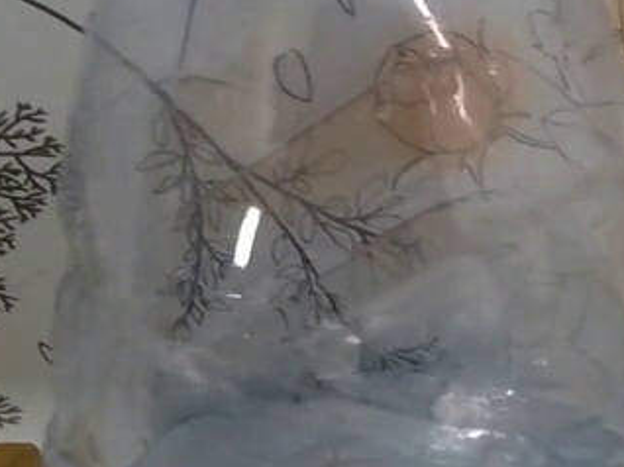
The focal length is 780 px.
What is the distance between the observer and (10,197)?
92mm

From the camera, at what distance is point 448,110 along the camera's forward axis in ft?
0.330

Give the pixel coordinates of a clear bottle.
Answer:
[365,309]

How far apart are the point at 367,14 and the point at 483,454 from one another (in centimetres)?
6.1

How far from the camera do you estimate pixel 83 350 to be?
10.4 centimetres

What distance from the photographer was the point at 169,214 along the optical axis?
3.86 inches

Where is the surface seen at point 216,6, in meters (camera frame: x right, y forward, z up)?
(-0.011, 0.086, 0.025)

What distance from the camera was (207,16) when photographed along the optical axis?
0.086 m

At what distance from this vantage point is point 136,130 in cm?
9.1

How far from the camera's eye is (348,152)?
0.327ft

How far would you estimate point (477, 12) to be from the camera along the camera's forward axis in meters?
0.094

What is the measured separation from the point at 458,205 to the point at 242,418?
0.135 ft

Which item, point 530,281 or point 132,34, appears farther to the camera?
point 530,281

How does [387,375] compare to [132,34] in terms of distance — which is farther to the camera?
[387,375]

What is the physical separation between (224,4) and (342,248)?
0.037 meters

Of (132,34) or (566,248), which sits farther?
(566,248)

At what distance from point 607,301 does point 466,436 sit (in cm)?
3.7

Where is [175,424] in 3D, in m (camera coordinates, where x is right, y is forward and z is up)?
(-0.017, 0.098, -0.023)
